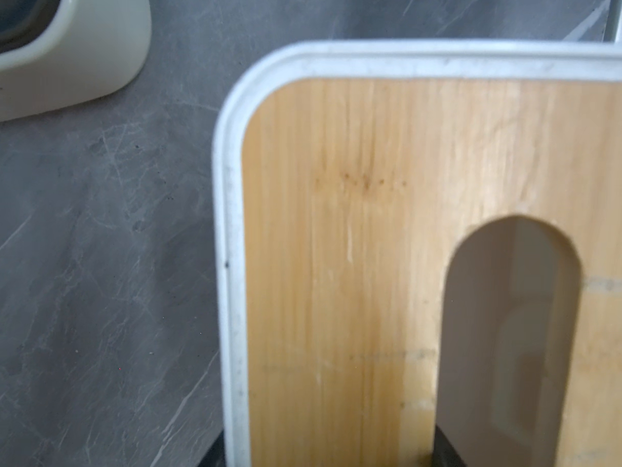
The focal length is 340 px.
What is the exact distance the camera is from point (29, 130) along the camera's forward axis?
227 millimetres

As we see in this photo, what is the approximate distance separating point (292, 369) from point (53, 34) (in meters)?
0.16

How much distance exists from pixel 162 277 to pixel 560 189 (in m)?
0.23

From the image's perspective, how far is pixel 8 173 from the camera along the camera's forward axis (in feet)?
0.76

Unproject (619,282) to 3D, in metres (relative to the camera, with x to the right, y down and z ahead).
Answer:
(0.067, 0.010, 0.070)

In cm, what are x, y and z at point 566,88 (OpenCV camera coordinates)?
(5.0, -2.7, 6.5)

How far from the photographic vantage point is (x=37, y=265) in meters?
0.24

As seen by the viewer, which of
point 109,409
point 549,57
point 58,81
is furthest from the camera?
point 109,409

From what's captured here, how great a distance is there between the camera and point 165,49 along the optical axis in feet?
0.70

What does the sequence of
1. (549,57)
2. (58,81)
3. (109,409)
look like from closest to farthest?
(549,57), (58,81), (109,409)

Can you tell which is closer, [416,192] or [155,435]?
[416,192]

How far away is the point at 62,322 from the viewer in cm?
24.5

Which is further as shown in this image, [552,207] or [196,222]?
[196,222]

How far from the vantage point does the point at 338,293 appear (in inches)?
2.75

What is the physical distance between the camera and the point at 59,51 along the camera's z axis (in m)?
0.16

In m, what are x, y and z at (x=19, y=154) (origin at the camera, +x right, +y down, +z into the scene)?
(-0.182, -0.046, 0.230)

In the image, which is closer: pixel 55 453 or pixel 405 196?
pixel 405 196

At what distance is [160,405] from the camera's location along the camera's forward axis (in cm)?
24.9

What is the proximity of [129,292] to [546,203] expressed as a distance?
0.24 metres

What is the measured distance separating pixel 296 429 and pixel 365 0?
0.21 metres

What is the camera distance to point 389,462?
7.4cm

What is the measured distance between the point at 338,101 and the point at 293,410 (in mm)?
60

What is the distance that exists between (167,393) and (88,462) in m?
0.08
